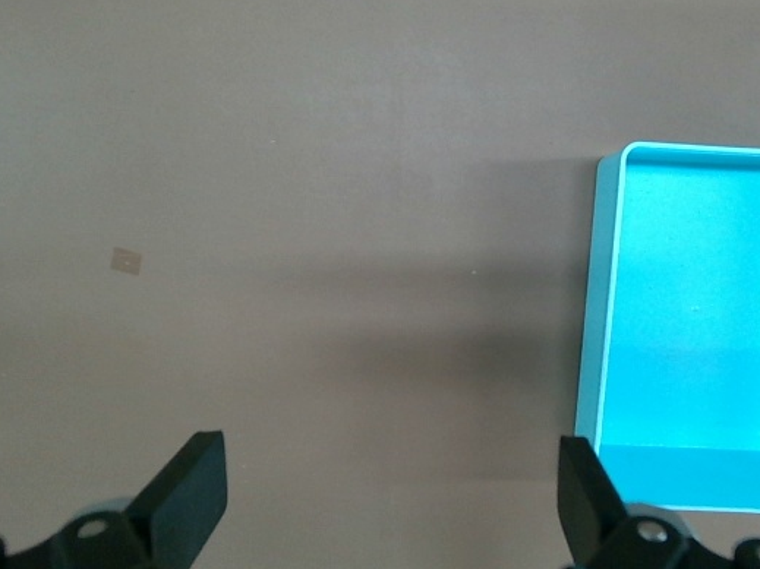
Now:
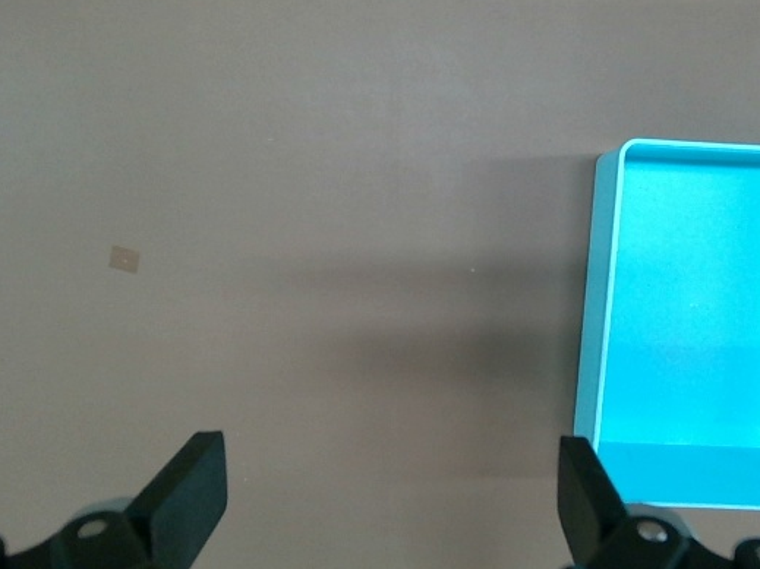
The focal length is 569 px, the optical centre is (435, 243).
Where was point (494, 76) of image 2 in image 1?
[495, 79]
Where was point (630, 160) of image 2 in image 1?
[631, 163]
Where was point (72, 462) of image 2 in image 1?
[73, 464]
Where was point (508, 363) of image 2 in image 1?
[510, 365]
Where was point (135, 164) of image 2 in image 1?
[137, 166]
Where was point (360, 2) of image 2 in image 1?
[363, 5]
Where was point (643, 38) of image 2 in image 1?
[644, 42]
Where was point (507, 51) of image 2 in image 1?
[509, 54]
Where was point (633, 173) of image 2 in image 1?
[634, 176]
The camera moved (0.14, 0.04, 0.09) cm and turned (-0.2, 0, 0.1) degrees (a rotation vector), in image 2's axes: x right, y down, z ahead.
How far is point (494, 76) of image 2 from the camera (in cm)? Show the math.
In image 1: (495, 79)
Lens distortion: small
Without the rotation = (495, 79) rotated by (0.2, 0, -0.1) degrees = (495, 77)
Disparity in x = 495 - 494 = 1 px, too small to triangulate
Depth ~ 54.9 cm
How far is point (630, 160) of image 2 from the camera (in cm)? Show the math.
In image 1: (631, 163)
Lens distortion: small
Without the rotation = (631, 163) rotated by (0.2, 0, -0.1) degrees = (631, 161)
Disparity in x = 631 - 630 = 1 px, too small to triangulate
Depth ~ 55.4 cm
